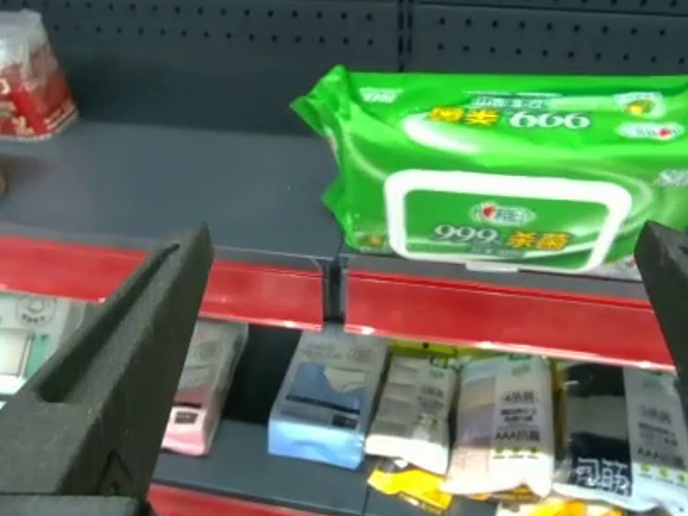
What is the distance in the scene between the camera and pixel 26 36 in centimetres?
43.2

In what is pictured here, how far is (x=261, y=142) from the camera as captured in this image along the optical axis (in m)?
0.453

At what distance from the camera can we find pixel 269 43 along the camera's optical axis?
21.81 inches

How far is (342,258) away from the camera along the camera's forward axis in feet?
1.129

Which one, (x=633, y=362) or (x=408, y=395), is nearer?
(x=633, y=362)

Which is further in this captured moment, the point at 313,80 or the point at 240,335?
the point at 240,335

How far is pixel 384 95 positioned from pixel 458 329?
0.144 meters

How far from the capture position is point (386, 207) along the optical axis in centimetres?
28.6

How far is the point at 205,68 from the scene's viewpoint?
0.556 metres

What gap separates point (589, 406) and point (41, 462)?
0.678m

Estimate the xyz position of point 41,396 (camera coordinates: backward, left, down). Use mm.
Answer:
(-83, 44, 20)

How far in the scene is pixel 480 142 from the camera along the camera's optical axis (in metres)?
0.252

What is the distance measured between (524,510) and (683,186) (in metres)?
0.499

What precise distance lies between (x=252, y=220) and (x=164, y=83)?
237 millimetres

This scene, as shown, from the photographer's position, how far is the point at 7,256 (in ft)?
1.275

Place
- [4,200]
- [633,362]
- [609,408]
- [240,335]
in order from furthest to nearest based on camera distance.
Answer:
[240,335] → [609,408] → [4,200] → [633,362]

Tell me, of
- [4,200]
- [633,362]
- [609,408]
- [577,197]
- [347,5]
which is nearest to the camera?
[577,197]

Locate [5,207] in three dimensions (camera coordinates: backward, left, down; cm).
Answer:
(-40.7, 23.9, -3.6)

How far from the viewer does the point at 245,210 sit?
38.7cm

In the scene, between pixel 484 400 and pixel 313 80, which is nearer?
pixel 313 80

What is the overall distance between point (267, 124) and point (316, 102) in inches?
7.71

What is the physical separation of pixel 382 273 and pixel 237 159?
6.80 inches

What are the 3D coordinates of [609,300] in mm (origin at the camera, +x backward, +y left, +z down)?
(-311, -154, 24)
